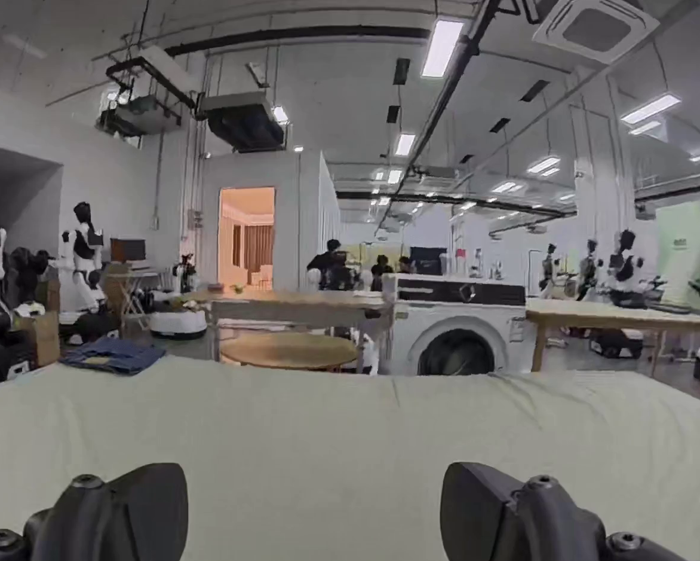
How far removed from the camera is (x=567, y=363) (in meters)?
3.306

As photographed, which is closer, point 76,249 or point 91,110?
point 76,249

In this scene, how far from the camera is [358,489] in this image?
0.412 metres

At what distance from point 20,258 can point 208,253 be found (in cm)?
361.1

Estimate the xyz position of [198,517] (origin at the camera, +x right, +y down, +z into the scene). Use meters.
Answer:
(-0.174, 0.279, 0.309)

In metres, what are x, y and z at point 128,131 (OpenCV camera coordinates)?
(-3.868, -2.814, 4.912)

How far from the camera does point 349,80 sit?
700.3 centimetres

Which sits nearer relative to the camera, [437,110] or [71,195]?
[71,195]

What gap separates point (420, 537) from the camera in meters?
0.316

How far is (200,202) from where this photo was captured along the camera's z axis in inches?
244.13

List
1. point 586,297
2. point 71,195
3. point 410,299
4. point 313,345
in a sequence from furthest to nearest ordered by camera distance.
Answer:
point 586,297
point 71,195
point 313,345
point 410,299

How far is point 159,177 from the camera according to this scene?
547.8 centimetres

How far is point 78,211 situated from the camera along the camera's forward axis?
279.0 centimetres

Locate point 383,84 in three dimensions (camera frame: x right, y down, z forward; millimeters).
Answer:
(874, -4589, 7206)

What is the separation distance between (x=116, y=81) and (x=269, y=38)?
2451 mm

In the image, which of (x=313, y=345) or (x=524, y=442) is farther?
(x=313, y=345)

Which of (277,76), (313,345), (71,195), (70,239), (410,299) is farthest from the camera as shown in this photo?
(277,76)

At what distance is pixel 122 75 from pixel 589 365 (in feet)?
24.403

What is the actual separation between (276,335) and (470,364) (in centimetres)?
119.0

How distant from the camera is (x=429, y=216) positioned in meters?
8.154

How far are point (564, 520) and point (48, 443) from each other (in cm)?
65.2

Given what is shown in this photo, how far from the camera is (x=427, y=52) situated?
11.354 feet

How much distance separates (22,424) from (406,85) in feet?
28.125
